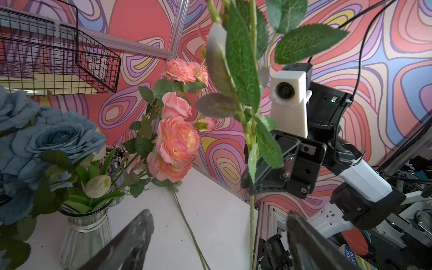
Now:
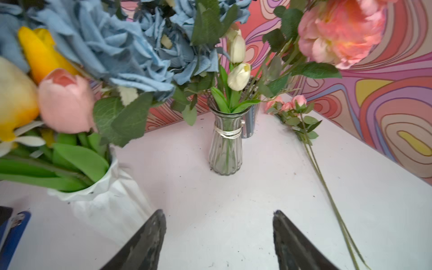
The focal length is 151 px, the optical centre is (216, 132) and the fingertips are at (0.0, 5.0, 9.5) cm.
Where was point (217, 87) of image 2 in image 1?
[72, 194]
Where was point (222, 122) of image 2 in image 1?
[81, 218]
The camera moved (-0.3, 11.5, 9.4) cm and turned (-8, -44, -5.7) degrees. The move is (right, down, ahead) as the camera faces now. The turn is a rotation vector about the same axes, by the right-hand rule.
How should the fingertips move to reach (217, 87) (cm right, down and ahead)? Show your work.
Match in image 1: (72, 194)
Lens distortion: small, but non-square pixels can throw off triangulation
Depth ≈ 28.6 cm
Right of the camera ≈ 0.1 cm
Down from the camera ≈ -8.1 cm
Offset = (right, down, depth) − fingertips = (0.1, -8.1, 28.6) − (0.0, 5.0, 9.5) = (0.1, -13.1, 19.1) cm
Between the fingers? no
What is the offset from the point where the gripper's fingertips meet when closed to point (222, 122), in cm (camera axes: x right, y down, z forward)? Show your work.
Match in image 1: (81, 218)
Lens distortion: small, but non-square pixels can throw off triangulation
Depth ≈ 32.6 cm
Right of the camera = (x − centre x) × depth ÷ focal length = (222 − 216) × 32.6 ÷ 151 = 1.3 cm
Down from the camera = (y − centre y) × depth ÷ focal length = (122 − 132) × 32.6 ÷ 151 = -2.2 cm
Offset = (right, down, depth) − fingertips = (1.3, -2.2, 32.6) − (0.0, 5.0, 9.5) = (1.3, -7.2, 23.1) cm
Between the fingers? no
